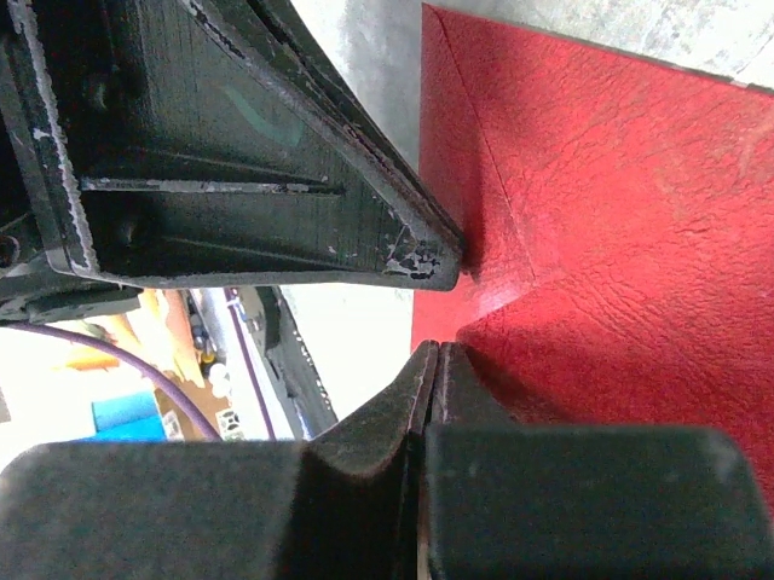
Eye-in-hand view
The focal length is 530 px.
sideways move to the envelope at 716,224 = right: 43 millimetres
